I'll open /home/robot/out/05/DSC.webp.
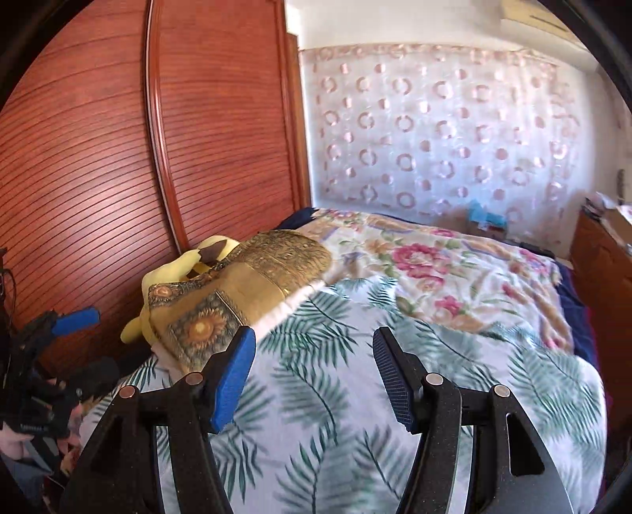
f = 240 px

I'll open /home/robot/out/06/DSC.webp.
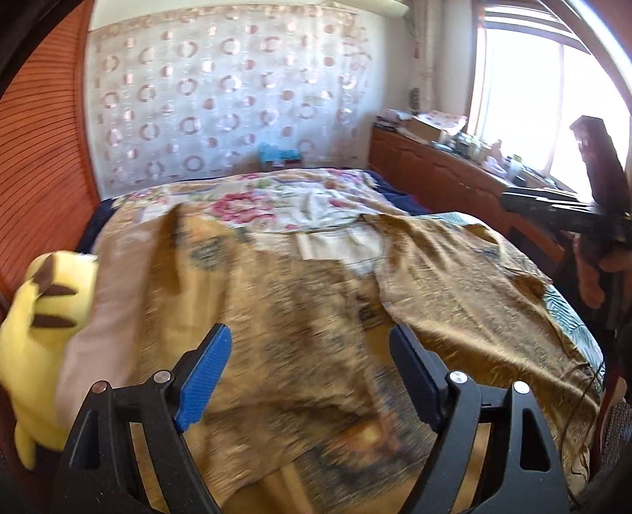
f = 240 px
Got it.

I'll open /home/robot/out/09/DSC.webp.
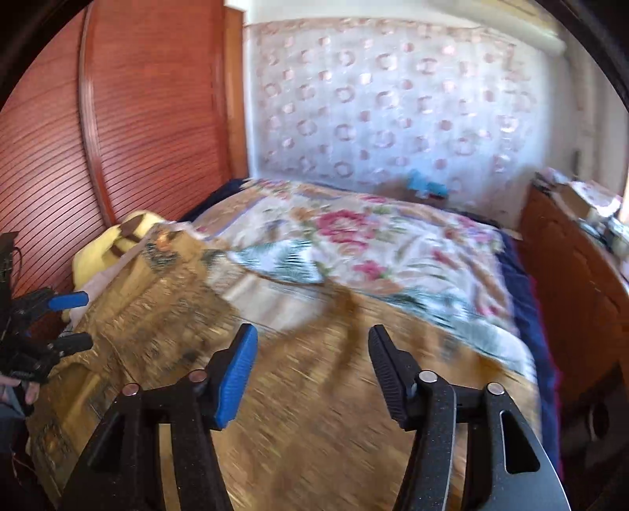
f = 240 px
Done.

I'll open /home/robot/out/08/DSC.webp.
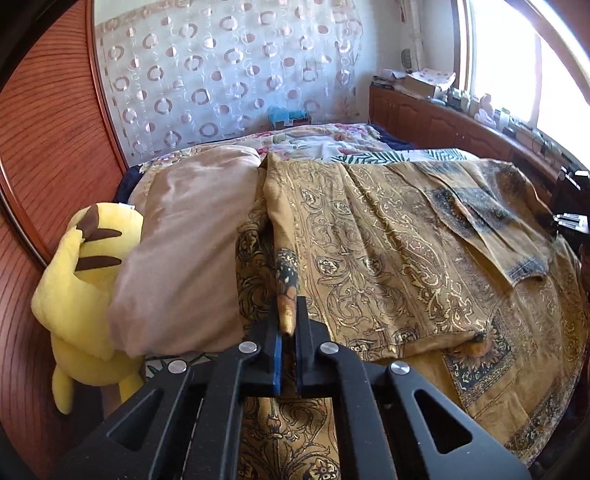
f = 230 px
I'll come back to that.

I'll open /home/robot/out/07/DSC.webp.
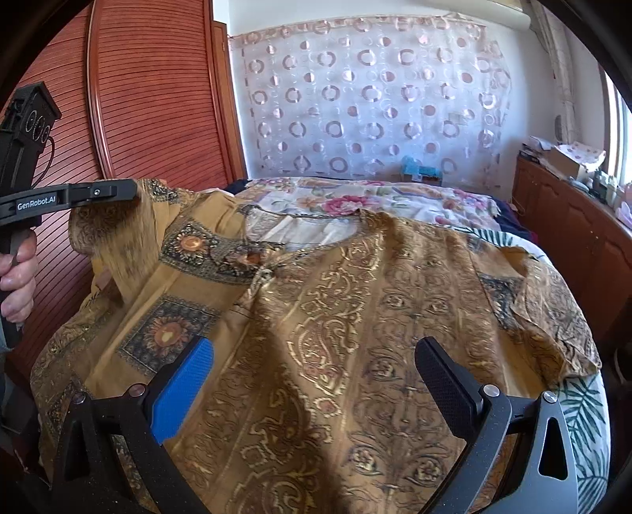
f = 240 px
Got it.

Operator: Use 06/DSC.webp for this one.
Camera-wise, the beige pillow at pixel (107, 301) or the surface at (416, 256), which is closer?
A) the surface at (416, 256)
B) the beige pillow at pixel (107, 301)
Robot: B
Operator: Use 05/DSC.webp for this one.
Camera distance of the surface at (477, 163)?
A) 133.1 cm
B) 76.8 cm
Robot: A
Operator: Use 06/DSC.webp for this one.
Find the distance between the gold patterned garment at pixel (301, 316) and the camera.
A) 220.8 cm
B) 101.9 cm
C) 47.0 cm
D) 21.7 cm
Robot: D
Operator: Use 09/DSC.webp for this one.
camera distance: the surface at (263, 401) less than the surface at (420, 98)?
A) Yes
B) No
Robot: A
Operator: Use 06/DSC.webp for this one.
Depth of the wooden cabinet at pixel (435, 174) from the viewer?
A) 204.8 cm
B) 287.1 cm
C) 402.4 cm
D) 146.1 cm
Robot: D
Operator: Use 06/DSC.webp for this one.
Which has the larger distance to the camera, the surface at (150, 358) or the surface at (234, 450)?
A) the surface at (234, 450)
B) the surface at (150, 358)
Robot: B
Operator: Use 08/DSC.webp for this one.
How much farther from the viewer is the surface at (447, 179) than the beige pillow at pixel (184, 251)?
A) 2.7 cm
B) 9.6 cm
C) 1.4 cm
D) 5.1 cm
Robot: B
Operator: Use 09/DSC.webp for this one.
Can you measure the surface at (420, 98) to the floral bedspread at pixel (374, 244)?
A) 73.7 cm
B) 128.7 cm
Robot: B
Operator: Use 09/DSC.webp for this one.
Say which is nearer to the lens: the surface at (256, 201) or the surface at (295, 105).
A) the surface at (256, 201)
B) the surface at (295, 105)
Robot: A
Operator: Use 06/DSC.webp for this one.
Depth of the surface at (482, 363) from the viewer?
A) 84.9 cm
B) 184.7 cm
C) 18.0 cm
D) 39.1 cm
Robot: C
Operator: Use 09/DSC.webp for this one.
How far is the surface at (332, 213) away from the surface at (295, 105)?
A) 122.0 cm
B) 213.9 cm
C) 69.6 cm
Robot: A
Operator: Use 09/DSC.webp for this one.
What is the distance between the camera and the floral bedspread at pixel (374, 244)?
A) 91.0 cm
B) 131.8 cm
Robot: A
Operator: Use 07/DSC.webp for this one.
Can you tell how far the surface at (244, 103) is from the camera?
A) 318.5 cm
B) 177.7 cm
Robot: B
